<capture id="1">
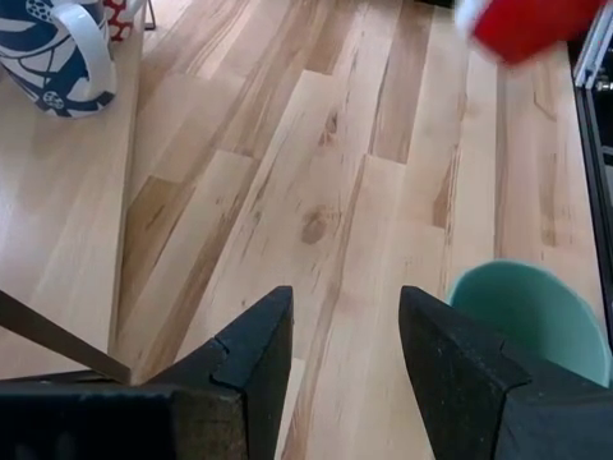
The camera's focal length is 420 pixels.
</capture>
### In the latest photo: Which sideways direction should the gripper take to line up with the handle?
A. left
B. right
A.

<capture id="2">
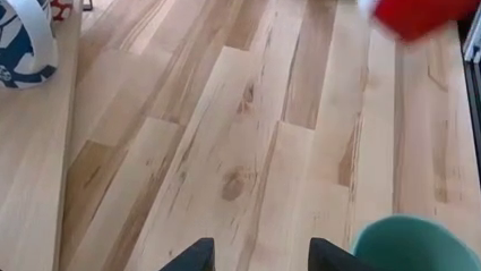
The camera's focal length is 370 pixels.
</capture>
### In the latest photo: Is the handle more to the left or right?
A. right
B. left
B.

